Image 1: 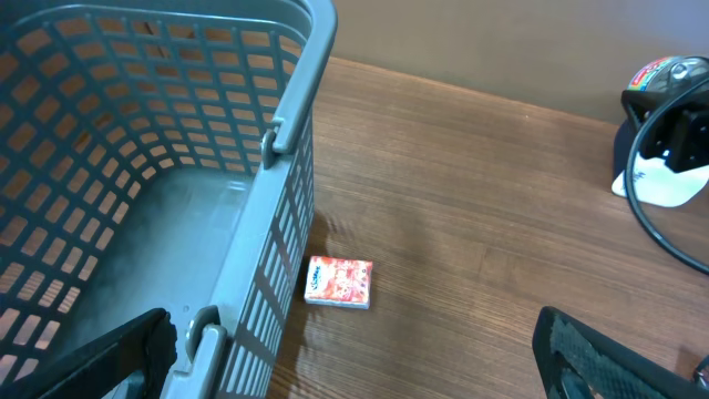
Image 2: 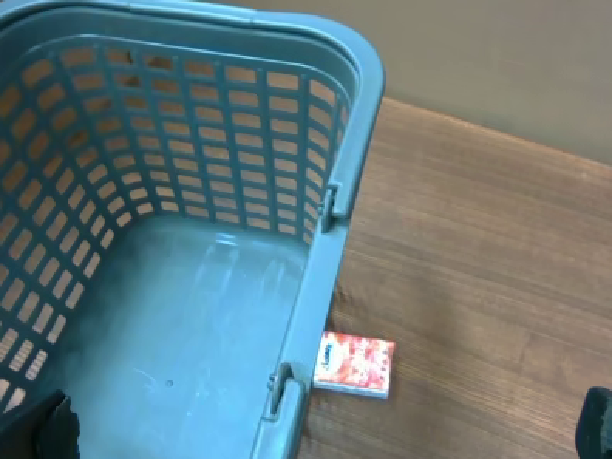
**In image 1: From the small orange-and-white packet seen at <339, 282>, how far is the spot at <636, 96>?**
I get 36.5 centimetres.

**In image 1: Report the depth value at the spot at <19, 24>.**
Around 30.4 centimetres.

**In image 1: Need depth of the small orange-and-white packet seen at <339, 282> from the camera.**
About 40.8 centimetres from the camera.

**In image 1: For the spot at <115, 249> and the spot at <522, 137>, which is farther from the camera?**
The spot at <522, 137> is further.

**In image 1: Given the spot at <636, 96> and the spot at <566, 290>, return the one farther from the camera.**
That's the spot at <566, 290>.

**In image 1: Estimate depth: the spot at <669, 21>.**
It's roughly 45.0 centimetres from the lens.

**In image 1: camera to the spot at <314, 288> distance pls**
Roughly 40.7 centimetres from the viewpoint.

